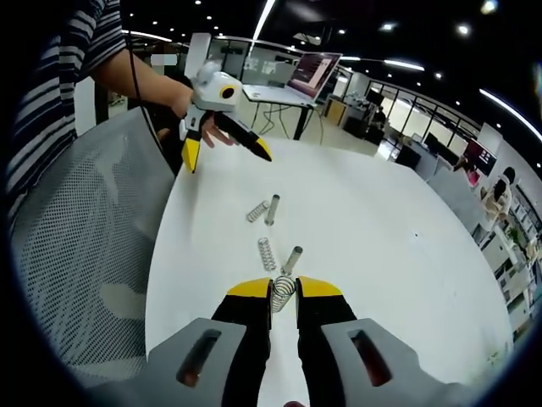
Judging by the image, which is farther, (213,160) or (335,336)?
(213,160)

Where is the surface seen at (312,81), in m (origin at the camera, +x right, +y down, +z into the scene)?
(0.140, -0.496, 0.620)

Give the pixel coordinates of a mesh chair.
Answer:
(77,220)

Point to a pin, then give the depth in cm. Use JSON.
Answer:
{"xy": [292, 258], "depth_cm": 21.3}

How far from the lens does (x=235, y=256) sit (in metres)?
0.24

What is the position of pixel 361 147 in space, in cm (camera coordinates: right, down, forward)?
(197.6, -127.0, 384.2)

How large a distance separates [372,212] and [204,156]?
1.509ft

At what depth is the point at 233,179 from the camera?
38.7cm

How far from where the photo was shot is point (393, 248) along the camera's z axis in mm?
327

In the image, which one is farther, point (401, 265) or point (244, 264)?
point (401, 265)

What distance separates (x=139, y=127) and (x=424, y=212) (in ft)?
2.86

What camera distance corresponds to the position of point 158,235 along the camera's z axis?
231mm

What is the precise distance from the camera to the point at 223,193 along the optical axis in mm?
343

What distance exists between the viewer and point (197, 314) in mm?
165

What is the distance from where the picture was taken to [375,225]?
1.237ft

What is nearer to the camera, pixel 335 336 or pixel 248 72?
pixel 335 336

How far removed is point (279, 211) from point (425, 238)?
1.442 feet

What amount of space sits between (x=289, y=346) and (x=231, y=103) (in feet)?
1.22

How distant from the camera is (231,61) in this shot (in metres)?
4.17
